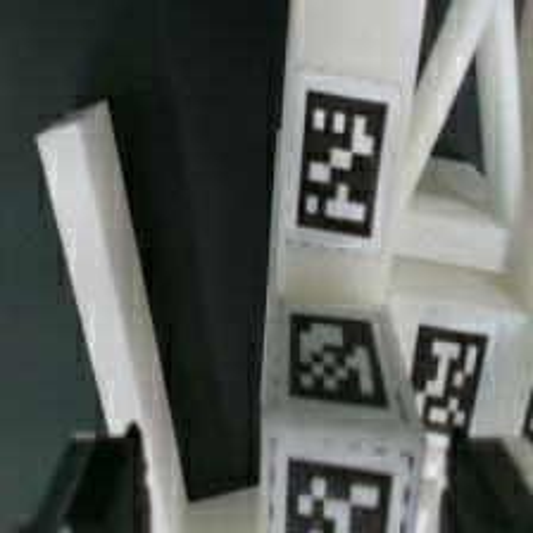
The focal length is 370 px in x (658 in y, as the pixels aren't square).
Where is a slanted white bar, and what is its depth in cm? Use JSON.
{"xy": [79, 160], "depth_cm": 16.7}
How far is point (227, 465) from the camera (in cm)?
24.0
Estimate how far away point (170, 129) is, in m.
0.194
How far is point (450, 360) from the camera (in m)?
0.107
